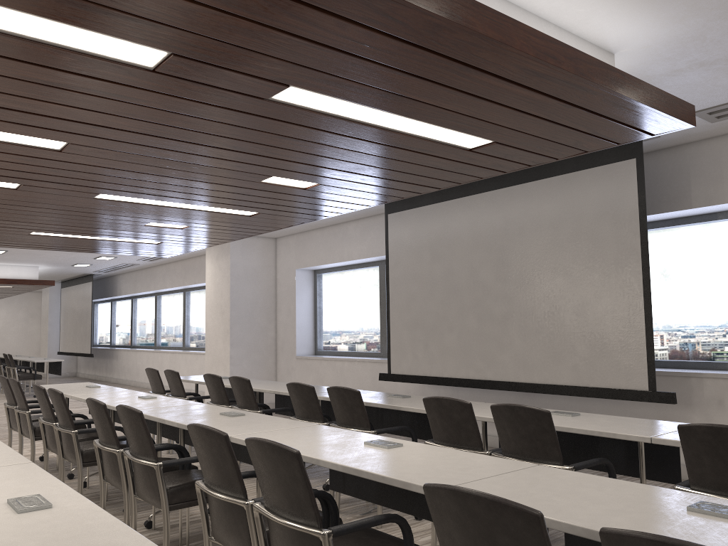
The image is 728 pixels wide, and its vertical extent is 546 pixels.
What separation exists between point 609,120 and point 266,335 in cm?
798

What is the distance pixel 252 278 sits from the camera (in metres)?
10.5

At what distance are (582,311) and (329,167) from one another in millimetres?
2706

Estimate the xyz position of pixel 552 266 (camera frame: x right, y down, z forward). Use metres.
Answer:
(1.75, -0.07, 5.86)

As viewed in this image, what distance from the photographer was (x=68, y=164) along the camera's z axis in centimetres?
422

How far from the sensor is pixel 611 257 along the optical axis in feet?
17.7

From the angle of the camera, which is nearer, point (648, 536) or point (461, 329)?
point (648, 536)

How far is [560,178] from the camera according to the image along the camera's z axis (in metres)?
5.83

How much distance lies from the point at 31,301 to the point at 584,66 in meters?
24.7

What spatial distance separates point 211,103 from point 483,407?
8.76 ft

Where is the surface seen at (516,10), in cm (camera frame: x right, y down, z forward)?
(76, -131, 313)

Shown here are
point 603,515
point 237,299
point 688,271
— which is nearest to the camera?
point 603,515

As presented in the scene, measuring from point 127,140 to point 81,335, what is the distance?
50.5 feet

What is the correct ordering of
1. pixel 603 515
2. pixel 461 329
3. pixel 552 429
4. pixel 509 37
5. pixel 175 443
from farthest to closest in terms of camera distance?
pixel 175 443, pixel 461 329, pixel 552 429, pixel 509 37, pixel 603 515

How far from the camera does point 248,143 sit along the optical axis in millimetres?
3821

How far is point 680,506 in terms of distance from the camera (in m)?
1.91

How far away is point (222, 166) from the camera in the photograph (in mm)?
4339

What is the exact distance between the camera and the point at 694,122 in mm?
3605

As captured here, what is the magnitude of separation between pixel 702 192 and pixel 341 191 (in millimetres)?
3128

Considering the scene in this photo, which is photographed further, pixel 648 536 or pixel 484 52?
pixel 484 52

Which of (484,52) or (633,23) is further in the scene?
(633,23)

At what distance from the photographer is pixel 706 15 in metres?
3.28

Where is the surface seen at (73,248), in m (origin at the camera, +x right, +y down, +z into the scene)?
(-3.85, -0.33, 8.35)
